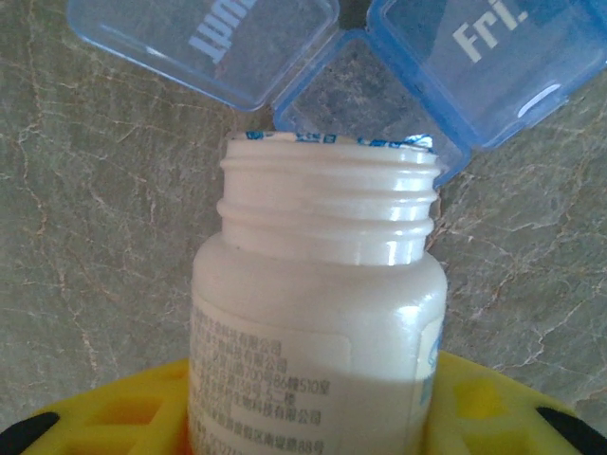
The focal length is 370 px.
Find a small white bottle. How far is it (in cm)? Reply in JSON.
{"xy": [322, 313], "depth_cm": 5.2}
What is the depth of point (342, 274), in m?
0.054
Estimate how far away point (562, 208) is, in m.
0.105
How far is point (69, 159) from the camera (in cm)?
12.1
